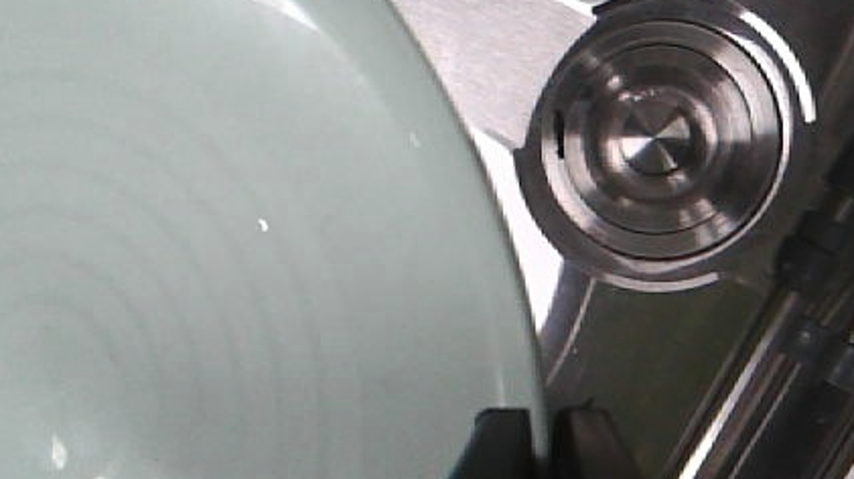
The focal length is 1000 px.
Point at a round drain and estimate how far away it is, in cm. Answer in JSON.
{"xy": [658, 147], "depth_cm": 43.8}
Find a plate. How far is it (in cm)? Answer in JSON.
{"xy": [211, 305], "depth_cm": 14.5}
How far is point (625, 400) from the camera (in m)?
0.43
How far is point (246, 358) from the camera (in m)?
0.14
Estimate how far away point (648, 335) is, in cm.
43.2
